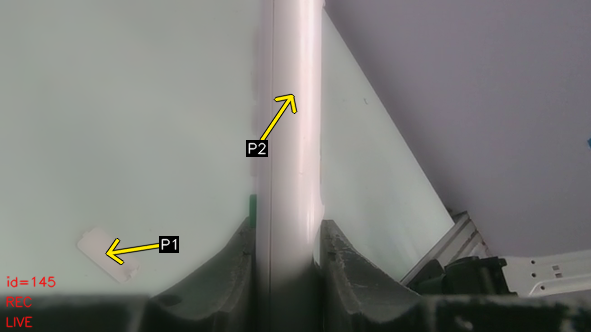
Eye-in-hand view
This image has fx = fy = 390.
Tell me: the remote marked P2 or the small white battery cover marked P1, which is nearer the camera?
the remote

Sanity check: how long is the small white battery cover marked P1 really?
65 mm

